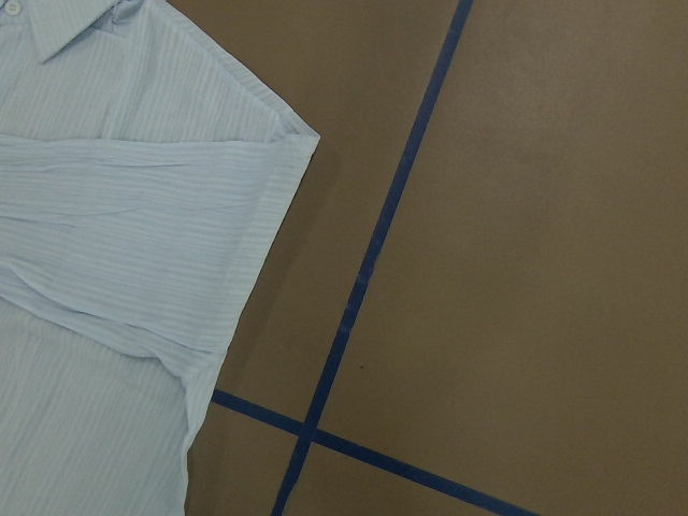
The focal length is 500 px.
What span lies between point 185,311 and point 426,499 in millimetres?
216

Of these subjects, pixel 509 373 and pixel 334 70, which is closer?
pixel 509 373

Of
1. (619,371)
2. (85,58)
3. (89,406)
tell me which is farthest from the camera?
(85,58)

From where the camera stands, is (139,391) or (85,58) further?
(85,58)

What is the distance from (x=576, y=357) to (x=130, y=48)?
409mm

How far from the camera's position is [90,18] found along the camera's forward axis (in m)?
0.392

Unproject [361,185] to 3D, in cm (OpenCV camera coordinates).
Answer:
(1.2, -5.3, 37.1)

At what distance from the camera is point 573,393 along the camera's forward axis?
34.4cm

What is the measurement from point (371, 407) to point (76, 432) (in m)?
0.218

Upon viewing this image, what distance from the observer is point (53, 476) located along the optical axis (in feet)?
1.194

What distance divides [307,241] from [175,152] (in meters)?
0.124

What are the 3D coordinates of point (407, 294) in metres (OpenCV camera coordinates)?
(0.045, 0.027, 0.360)

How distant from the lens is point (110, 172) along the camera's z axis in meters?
0.384

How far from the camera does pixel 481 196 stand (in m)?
0.364

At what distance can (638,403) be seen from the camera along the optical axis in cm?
34.1

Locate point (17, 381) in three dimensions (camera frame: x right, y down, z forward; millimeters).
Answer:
(-246, 94, 372)

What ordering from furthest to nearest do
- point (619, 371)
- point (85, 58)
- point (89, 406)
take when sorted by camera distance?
point (85, 58)
point (89, 406)
point (619, 371)

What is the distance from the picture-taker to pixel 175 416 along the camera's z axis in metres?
0.361

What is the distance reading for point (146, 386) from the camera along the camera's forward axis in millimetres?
364

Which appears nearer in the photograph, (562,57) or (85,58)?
(562,57)

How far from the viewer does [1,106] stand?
39.8 cm

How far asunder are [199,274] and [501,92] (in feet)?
0.858

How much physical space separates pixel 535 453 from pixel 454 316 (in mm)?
108
